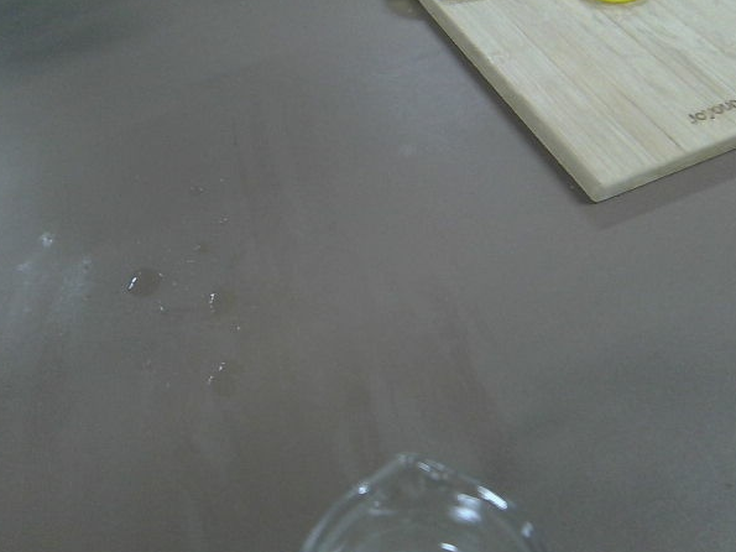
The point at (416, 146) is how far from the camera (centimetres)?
Around 41.7 centimetres.

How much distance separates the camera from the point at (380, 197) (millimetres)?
Around 392 millimetres.

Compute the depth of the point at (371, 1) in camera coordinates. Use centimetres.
Around 52.5 centimetres.

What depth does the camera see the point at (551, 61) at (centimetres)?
Around 42.9 centimetres.

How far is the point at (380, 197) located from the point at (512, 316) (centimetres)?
Around 12.3 centimetres.

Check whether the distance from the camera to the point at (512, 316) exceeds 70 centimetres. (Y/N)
N.

